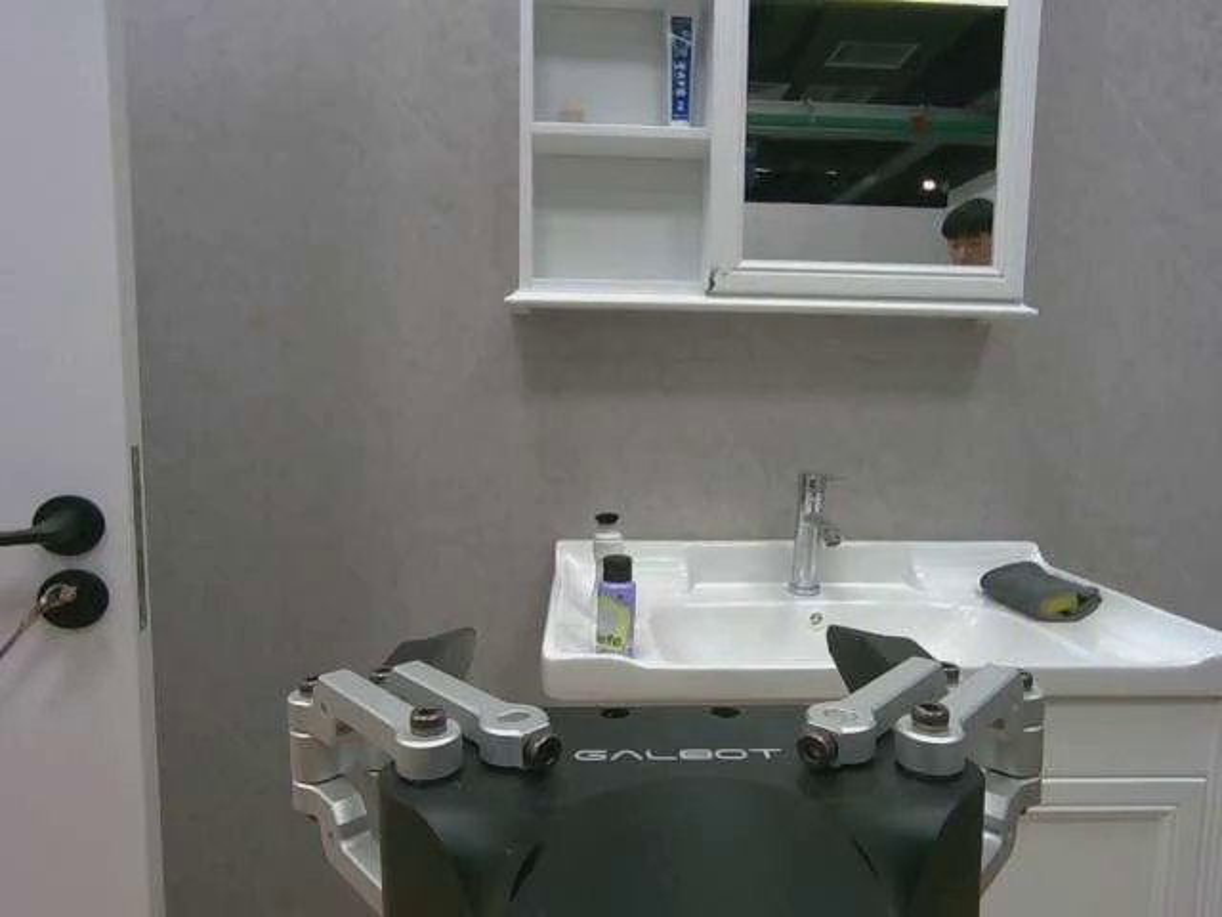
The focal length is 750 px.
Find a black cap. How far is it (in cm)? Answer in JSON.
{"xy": [617, 564], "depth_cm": 84.1}
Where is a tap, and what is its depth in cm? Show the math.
Pixel: (816, 533)
Edge pixels: (812, 594), (823, 474)
Size in the image = √((823 - 812)² + (594 - 474)²) = 121 px
Physical size ≈ 19.1 cm
Depth = focal length × physical size / size in the image = 750 × 19.1 / 121 = 118.4 cm
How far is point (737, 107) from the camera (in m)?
1.059
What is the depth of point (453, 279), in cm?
116.9
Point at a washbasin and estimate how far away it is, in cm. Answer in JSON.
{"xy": [722, 631], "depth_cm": 111.1}
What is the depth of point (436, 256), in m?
1.164
